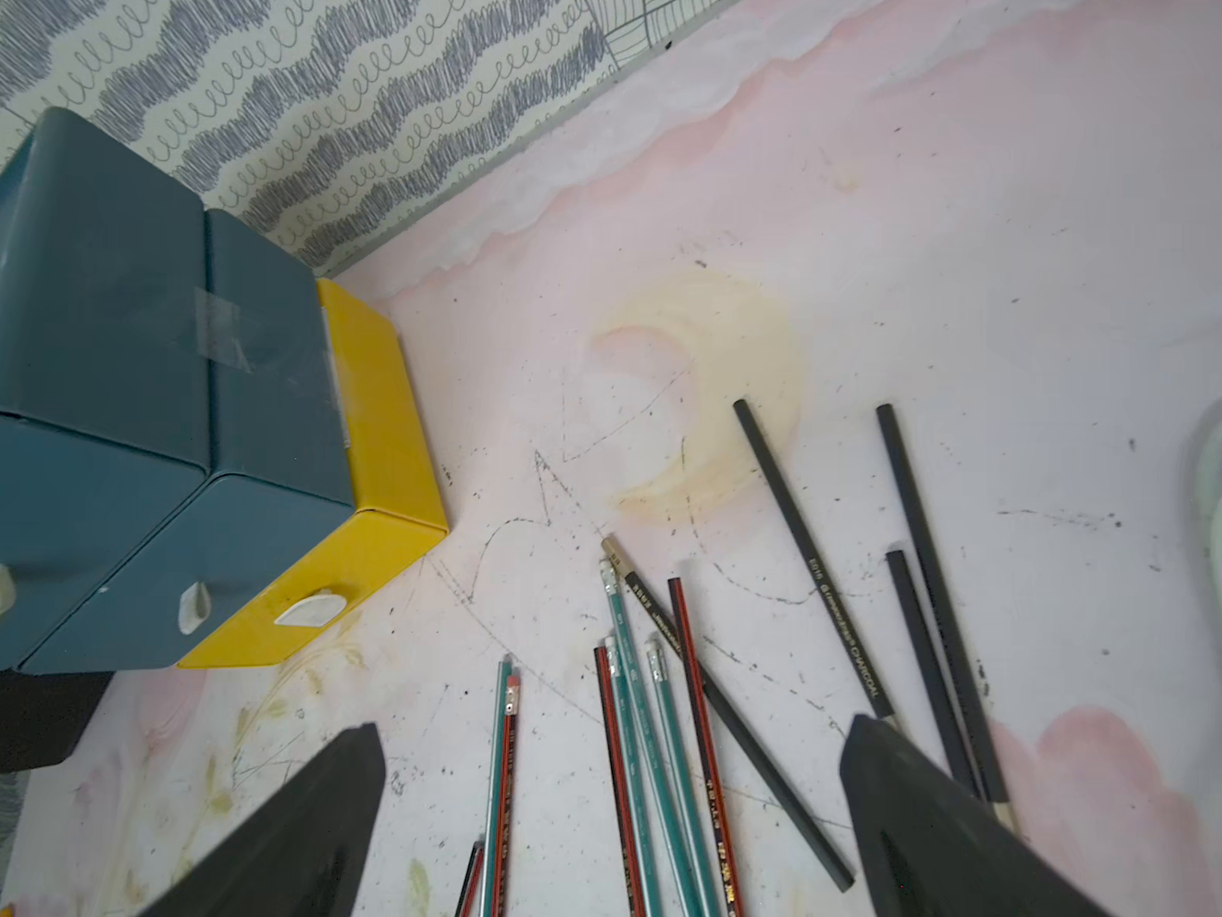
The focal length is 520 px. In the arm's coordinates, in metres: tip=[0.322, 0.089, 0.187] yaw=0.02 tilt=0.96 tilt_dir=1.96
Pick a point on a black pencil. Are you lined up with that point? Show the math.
Black pencil: pixel (864, 670)
Going straight down, the gripper lands at: (784, 720)
Offset right in the image ≈ 0.036 m
Offset up in the image ≈ 0.019 m
Image right, in the arm's axes = (cos(yaw), sin(yaw)) = (cos(0.02), sin(0.02)) = (1.000, 0.020)
Image up, in the arm's axes = (-sin(yaw), cos(yaw)) = (-0.020, 1.000)
Move = offset right × image right + offset up × image up = 0.036 × (1.000, 0.020) + 0.019 × (-0.020, 1.000) = (0.036, 0.020) m
New position = tip + move = (0.322, 0.089) + (0.036, 0.020) = (0.358, 0.109) m
Distance to move = √(0.036² + 0.020²) = 0.041 m
Lined up (within 0.02 m)? 0.041 ≥ 0.02, so no
